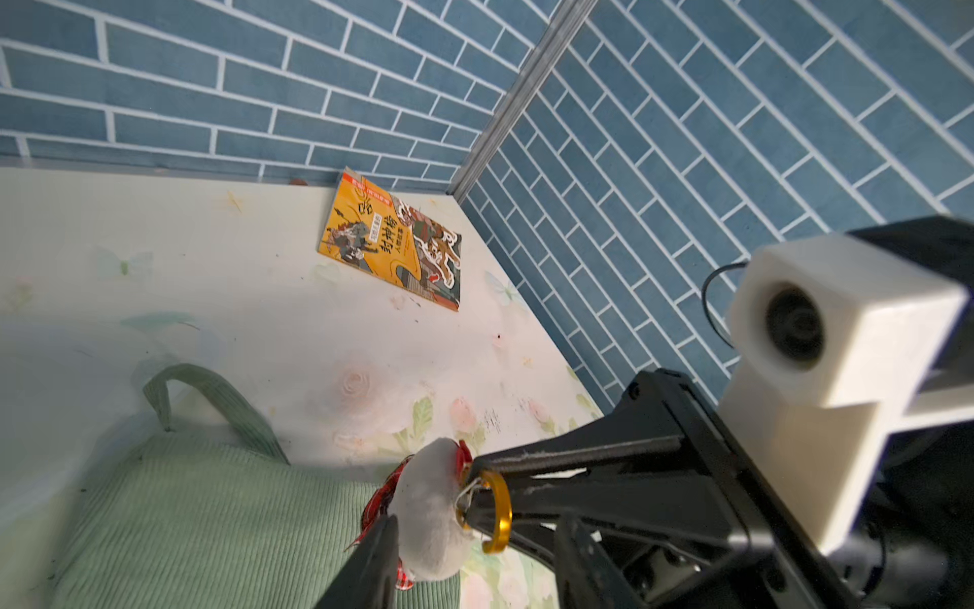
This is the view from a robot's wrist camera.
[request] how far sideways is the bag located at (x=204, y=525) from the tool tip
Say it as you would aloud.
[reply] Left: two hundred ten millimetres
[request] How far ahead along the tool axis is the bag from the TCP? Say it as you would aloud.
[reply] One hundred eight millimetres
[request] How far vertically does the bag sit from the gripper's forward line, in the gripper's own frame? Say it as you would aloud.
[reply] Down: one hundred fifty-nine millimetres
